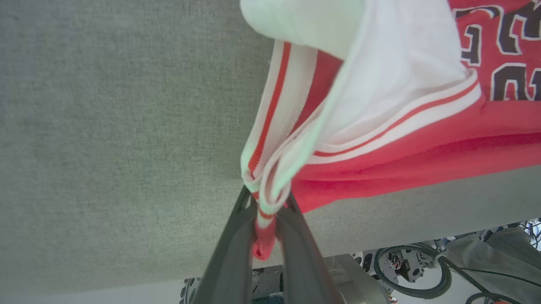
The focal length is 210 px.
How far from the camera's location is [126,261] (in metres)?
0.150

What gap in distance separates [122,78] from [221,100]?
5.3 cm

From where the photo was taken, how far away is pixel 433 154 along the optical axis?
154 mm

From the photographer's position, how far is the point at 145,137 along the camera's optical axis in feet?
0.392

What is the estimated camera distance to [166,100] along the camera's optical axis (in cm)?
11.6

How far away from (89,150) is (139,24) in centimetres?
7.5

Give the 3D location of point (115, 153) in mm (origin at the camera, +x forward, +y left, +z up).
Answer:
(119, 91, 5)

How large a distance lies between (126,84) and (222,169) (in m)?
0.072

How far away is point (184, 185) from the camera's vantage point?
13.7 centimetres

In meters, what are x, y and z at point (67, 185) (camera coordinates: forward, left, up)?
(0.119, 0.122, -0.014)

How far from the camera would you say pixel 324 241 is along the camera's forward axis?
0.195 metres

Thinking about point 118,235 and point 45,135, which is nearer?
point 45,135

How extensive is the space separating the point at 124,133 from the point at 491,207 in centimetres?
40.1

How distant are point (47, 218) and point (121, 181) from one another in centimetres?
5.5

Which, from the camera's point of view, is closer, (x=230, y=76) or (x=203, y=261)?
(x=230, y=76)

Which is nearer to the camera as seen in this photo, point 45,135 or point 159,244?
point 45,135

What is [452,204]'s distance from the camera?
223mm

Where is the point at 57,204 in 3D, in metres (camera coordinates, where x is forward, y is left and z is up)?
(0.122, 0.132, -0.027)

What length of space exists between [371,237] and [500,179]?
179mm

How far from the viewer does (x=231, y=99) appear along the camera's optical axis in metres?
0.124

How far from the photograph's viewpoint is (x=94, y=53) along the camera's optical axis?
101mm
